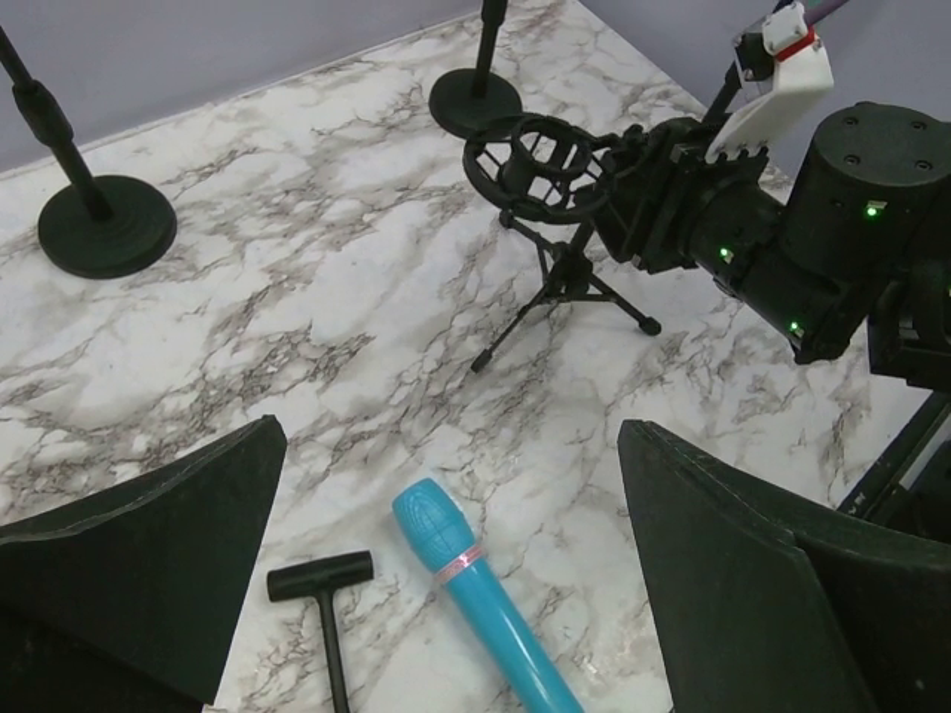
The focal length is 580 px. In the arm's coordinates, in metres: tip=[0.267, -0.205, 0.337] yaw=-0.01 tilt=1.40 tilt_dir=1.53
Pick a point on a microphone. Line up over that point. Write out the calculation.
Microphone: pixel (434, 526)
Where the gripper would land: (400, 608)
Gap right in the image ≈ 0.019 m
Gap up in the image ≈ 0.048 m
Image right, in the arm's axes = (cos(yaw), sin(yaw)) = (cos(-0.01), sin(-0.01)) = (1.000, -0.010)
Image up, in the arm's axes = (-sin(yaw), cos(yaw)) = (0.010, 1.000)
Move = gap right × image right + gap up × image up = 0.019 × (1.000, -0.010) + 0.048 × (0.010, 1.000) = (0.019, 0.048) m
Target = tip + move = (0.267, -0.205) + (0.019, 0.048) = (0.286, -0.157) m
Distance to move = √(0.019² + 0.048²) = 0.052 m
Lined up before the move (within 0.02 m)? 0.052 ≥ 0.02, so no
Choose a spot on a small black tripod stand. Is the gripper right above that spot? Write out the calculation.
Small black tripod stand: pixel (569, 281)
Where the gripper would land: (400, 608)
Gap right in the image ≈ 0.124 m
Gap up in the image ≈ 0.255 m
Image right, in the arm's axes = (cos(yaw), sin(yaw)) = (cos(-0.01), sin(-0.01)) = (1.000, -0.010)
Image up, in the arm's axes = (-sin(yaw), cos(yaw)) = (0.010, 1.000)
Move = gap right × image right + gap up × image up = 0.124 × (1.000, -0.010) + 0.255 × (0.010, 1.000) = (0.127, 0.254) m
Target = tip + move = (0.267, -0.205) + (0.127, 0.254) = (0.394, 0.049) m
Distance to move = √(0.127² + 0.254²) = 0.284 m
Lined up (within 0.02 m)? 0.284 ≥ 0.02, so no
